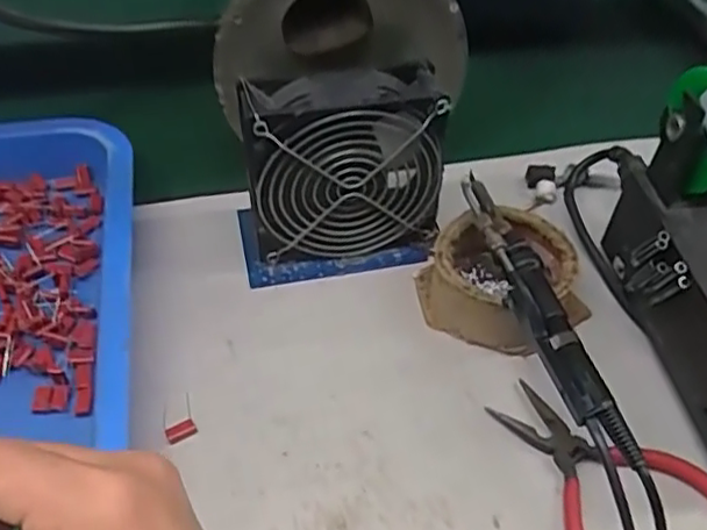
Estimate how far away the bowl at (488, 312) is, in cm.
44.5
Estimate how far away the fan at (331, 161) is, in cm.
45.0
